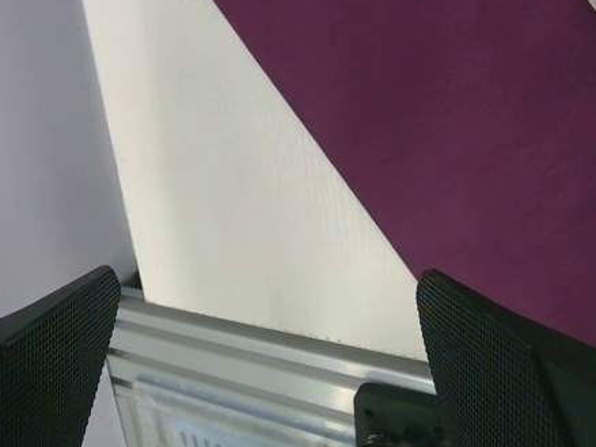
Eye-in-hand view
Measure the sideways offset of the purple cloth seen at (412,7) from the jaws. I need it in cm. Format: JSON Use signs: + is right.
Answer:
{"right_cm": 6.1}
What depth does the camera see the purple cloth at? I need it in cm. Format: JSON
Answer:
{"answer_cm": 22.6}
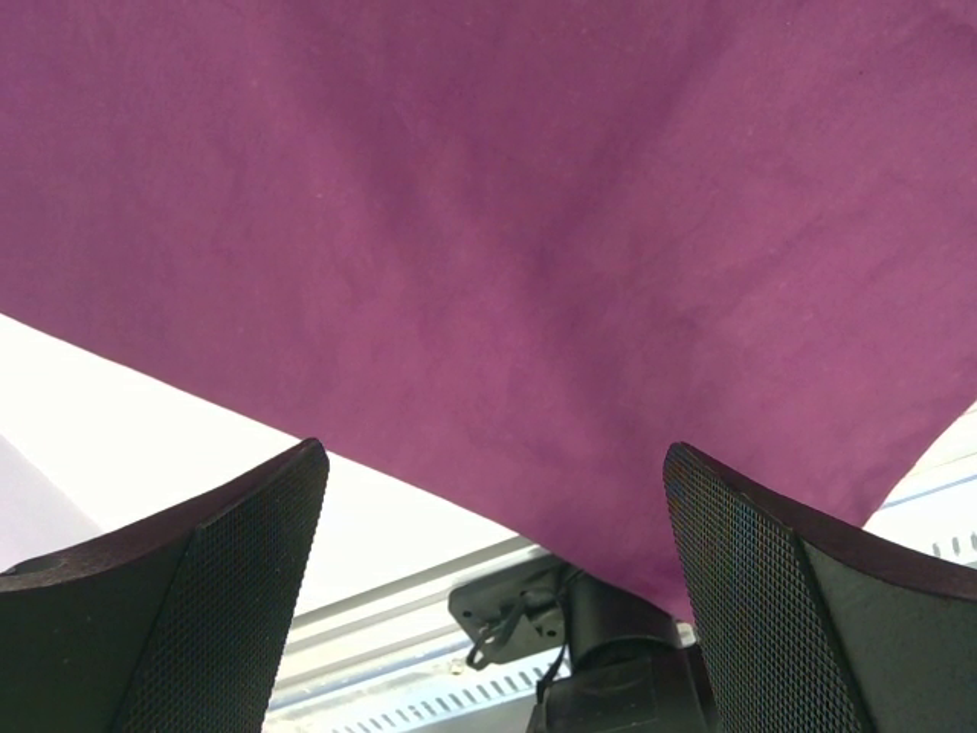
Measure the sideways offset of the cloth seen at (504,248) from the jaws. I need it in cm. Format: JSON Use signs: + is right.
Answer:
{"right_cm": 0.3}
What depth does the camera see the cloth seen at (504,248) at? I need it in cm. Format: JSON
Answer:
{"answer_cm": 27.5}
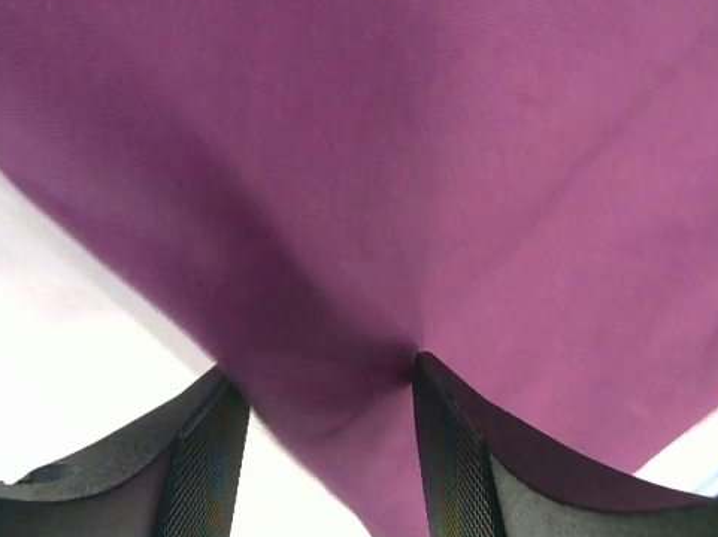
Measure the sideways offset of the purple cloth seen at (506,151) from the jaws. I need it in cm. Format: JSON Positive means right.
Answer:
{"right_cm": 4.1}
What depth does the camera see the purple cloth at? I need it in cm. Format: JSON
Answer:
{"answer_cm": 13.7}
